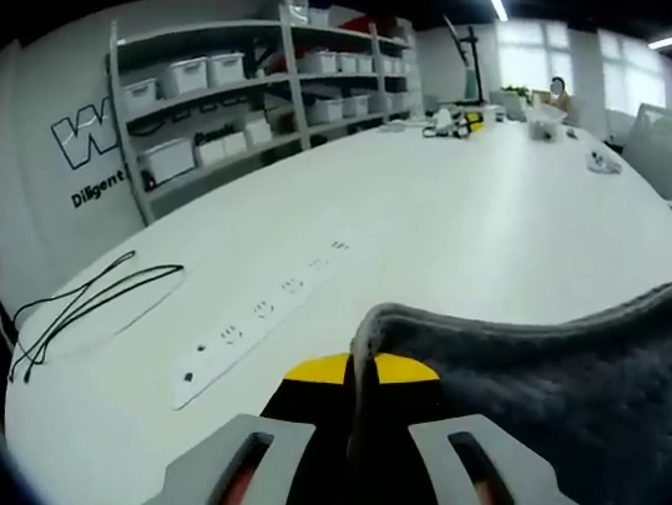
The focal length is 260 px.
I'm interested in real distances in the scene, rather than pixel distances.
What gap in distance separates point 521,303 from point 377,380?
182 millimetres

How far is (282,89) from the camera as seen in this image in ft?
8.313

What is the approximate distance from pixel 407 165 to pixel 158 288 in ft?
1.868

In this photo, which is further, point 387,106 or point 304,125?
point 387,106

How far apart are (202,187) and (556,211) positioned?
2.485m

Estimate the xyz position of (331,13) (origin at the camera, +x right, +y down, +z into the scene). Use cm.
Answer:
(-16.6, -337.7, 262.0)

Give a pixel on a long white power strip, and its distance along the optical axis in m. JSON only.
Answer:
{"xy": [262, 319], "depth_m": 0.245}

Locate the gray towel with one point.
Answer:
[554,402]

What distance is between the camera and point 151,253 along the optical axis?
0.439 metres

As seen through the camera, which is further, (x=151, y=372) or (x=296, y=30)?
(x=296, y=30)

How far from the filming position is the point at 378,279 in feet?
0.870

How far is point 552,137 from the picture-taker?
673 mm

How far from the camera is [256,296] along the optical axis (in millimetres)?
279

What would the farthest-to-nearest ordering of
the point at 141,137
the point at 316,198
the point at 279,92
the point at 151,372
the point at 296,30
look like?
1. the point at 279,92
2. the point at 296,30
3. the point at 141,137
4. the point at 316,198
5. the point at 151,372

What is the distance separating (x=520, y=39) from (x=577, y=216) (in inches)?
227.06

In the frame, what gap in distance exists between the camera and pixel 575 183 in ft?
1.190

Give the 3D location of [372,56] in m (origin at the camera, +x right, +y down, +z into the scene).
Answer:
(0.407, -2.460, 2.657)

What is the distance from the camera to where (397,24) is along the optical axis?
319.6 centimetres

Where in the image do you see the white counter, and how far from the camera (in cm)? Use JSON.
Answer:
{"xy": [478, 226], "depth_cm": 30.9}

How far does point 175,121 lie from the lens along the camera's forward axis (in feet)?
6.036
